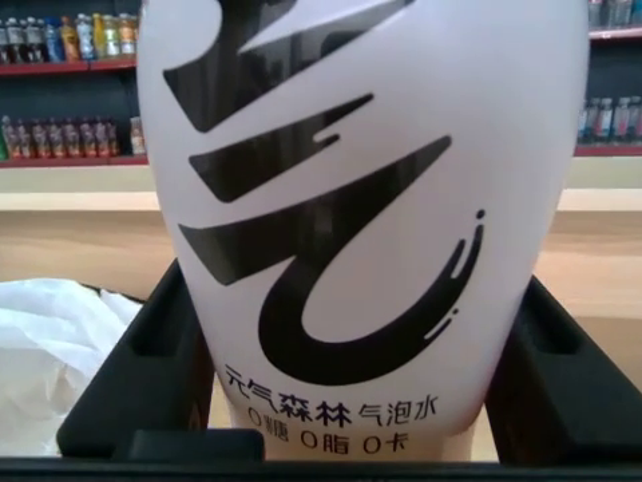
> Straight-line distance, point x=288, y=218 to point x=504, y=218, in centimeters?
3.1cm
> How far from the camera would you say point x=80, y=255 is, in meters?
0.575m
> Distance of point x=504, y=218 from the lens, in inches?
2.5in
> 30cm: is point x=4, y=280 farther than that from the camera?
yes
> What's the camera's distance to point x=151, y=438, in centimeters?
6.1cm
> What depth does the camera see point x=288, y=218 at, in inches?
2.4in
